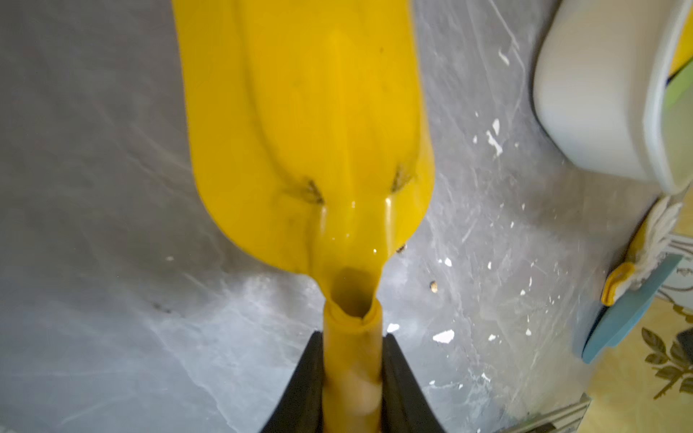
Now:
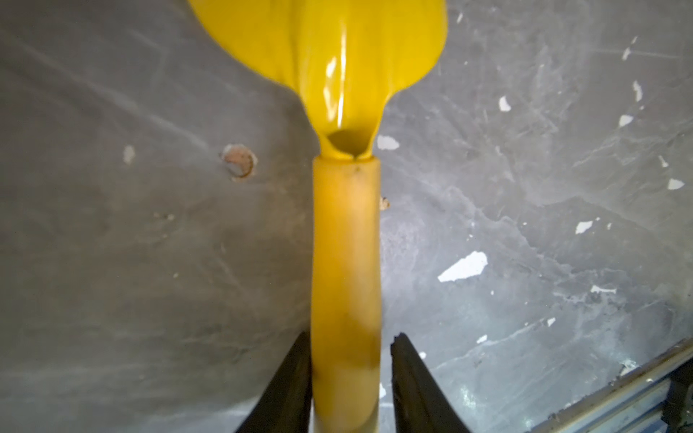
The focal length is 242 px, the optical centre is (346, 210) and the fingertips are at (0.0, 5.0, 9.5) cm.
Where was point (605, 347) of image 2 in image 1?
[474, 415]
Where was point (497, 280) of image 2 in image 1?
[452, 350]
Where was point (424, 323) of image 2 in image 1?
[416, 360]
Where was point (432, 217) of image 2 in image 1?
[445, 304]
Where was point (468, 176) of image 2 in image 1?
[465, 290]
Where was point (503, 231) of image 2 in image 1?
[465, 324]
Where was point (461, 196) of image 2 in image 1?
[459, 299]
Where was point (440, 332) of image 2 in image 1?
[420, 369]
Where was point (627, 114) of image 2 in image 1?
[524, 290]
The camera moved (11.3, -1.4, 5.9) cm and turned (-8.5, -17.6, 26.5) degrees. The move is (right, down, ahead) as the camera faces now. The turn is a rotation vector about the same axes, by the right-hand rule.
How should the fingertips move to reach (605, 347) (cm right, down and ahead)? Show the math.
Same point in image 1: (474, 415)
Lens distortion: small, but non-square pixels can throw off triangulation
Depth by eye: about 16.7 cm
Right of the camera: about 17.9 cm
Down from the camera: about 8.9 cm
Offset = (right, down, depth) - fingertips = (17.9, 8.9, 16.7) - (0.0, 5.0, 9.5) = (17.9, 3.9, 7.2) cm
If I closed now, would that point be between the fingertips? no
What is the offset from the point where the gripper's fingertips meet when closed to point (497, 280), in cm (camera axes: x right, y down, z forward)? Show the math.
Same point in image 1: (452, 350)
Lens distortion: small
Without the rotation = (452, 350) rotated by (8.5, 17.6, -26.5) degrees = (603, 245)
Shift in x = 603 - 497 = 106 px
Pixels from centre = 603 - 346 = 257 px
Depth = (focal length * move right - pixels from centre * move ahead) / shift = (242 * 11.3 - 257 * 5.9) / 106 = (2734.6 - 1516.3) / 106 = 1218.3 / 106 = 11.5 cm
Right of the camera: about 7.2 cm
Down from the camera: about 3.1 cm
Offset = (right, down, depth) - fingertips = (7.2, 3.1, 11.5) - (0.0, 5.0, 9.5) = (7.2, -1.9, 2.0) cm
If I closed now, would that point be between the fingertips? no
